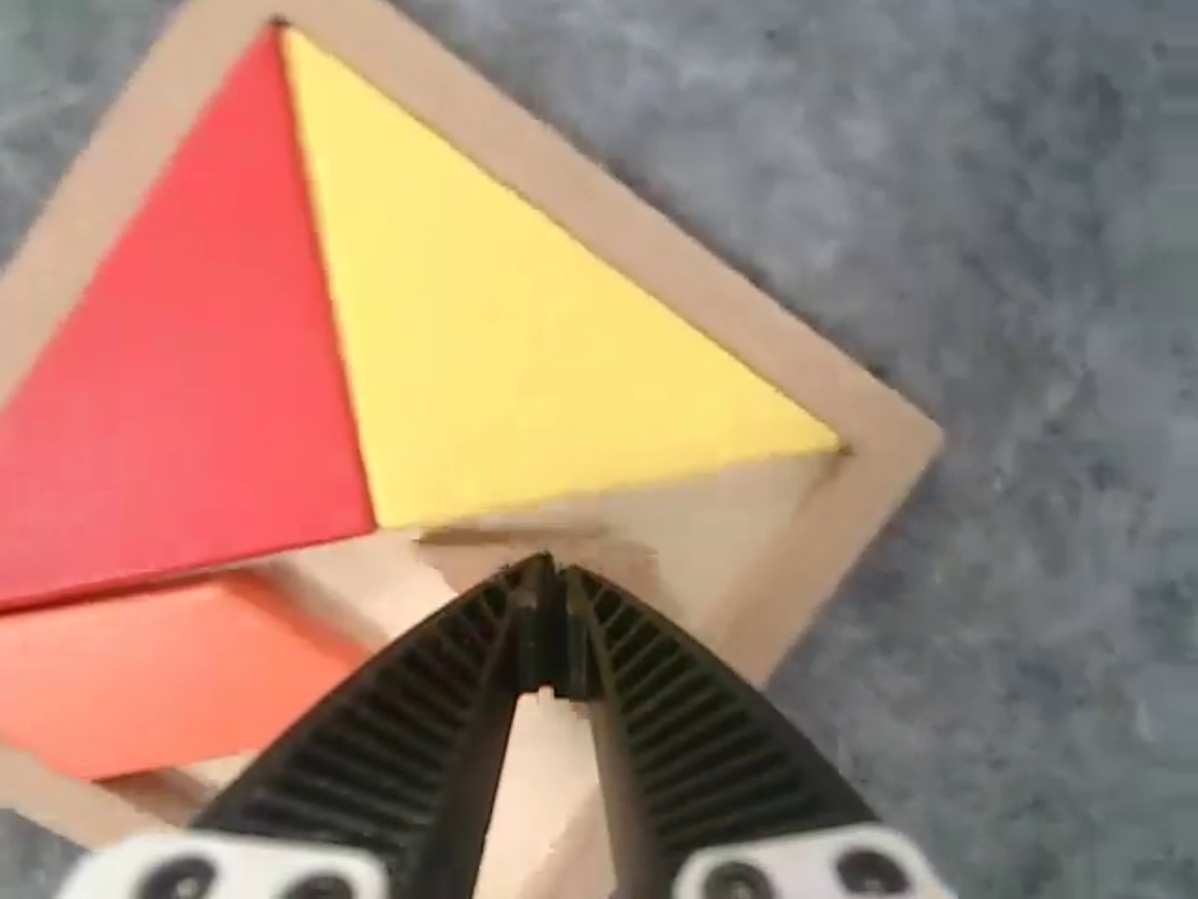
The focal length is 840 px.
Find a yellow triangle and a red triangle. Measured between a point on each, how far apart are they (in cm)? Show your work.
Yellow triangle: pixel (521, 375), depth ≈ 11.7 cm
Red triangle: pixel (176, 431), depth ≈ 11.3 cm
Difference across the image ≈ 4.6 cm
Depth difference = 11.7 - 11.3 = 0.4 cm
Straight-line distance = sqrt(difference across the image^2 + depth difference^2) = sqrt(4.6^2 + 0.4^2) = 4.6 cm
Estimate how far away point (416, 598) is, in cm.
12.8
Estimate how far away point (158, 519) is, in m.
0.114
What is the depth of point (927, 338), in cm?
13.2
